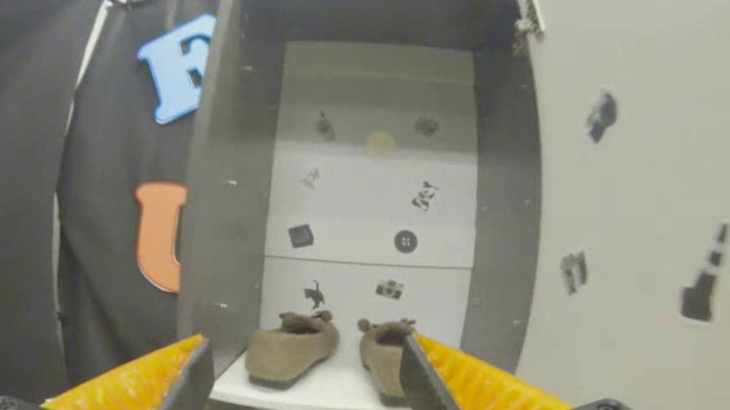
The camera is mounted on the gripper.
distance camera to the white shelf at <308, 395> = 40.9 cm
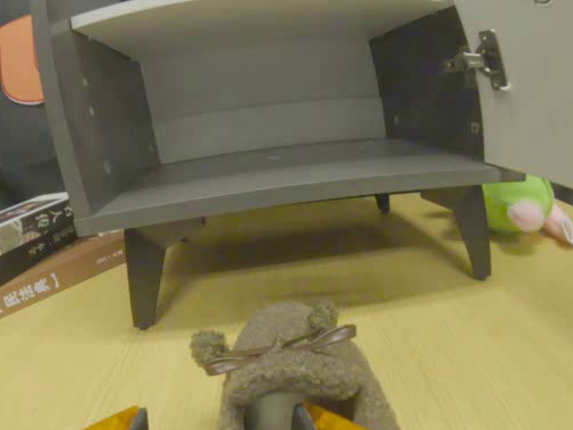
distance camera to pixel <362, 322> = 29.3 cm
